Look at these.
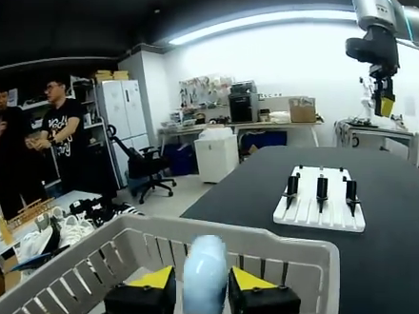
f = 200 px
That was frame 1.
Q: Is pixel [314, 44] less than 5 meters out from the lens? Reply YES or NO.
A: YES.
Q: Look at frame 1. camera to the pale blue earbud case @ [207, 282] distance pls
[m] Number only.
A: 0.072
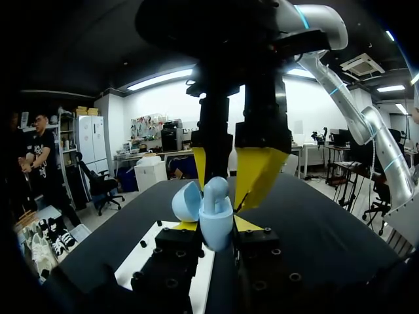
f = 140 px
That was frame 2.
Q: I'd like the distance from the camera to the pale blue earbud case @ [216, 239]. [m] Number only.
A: 0.086
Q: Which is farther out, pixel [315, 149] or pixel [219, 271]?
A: pixel [315, 149]
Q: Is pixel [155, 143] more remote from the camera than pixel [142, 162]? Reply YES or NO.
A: YES.
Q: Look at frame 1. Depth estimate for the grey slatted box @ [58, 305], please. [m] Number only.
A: 0.121
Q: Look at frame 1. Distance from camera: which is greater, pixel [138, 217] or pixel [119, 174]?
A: pixel [119, 174]
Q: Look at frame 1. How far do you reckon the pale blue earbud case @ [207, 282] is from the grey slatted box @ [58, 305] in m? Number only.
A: 0.193
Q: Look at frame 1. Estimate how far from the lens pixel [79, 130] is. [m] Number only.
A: 1.430
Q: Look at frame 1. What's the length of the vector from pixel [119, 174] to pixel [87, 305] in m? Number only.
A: 3.270
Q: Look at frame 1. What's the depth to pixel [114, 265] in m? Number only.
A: 0.199
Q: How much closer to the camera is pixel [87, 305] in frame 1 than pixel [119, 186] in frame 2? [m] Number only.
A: 2.386
